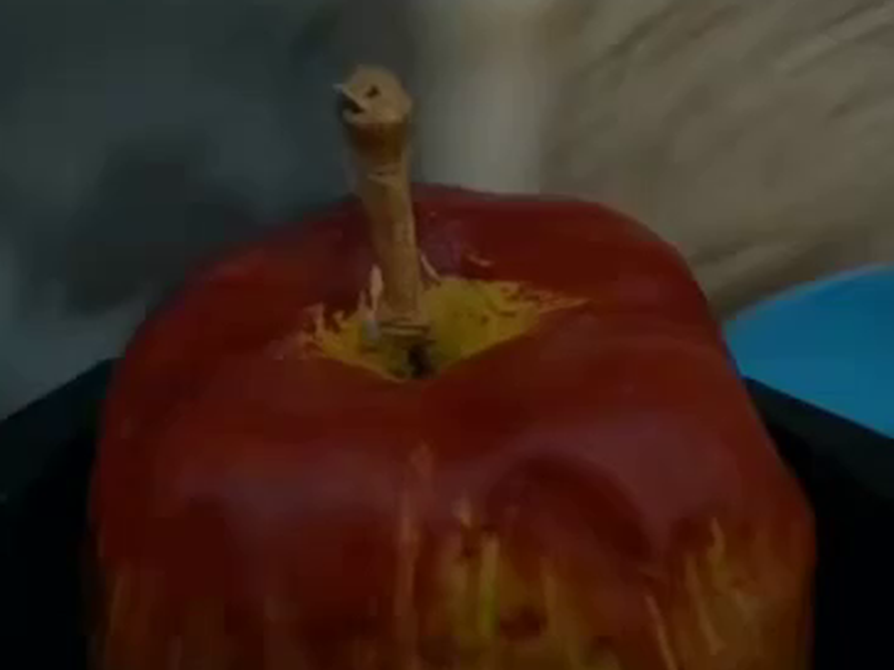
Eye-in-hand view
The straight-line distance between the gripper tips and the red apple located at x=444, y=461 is 48 millimeters.
